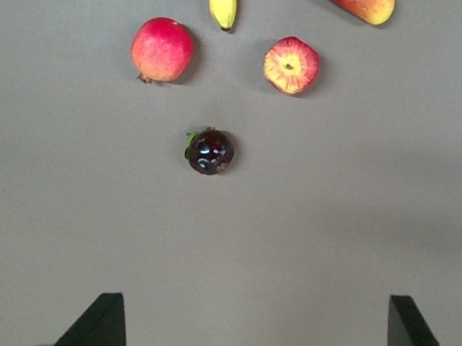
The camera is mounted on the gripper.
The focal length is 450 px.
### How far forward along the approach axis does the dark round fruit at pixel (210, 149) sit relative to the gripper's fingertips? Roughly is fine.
41 cm

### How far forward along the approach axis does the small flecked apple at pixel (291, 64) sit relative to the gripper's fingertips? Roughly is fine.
39 cm

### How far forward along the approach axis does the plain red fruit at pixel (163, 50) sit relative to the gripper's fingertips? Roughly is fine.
39 cm

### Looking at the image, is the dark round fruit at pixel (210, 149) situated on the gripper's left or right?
Left

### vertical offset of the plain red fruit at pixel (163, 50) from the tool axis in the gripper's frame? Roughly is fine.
Up by 15 cm

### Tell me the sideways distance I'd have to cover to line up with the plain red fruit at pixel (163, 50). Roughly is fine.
Left by 14 cm

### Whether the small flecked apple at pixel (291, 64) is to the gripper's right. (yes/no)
Yes

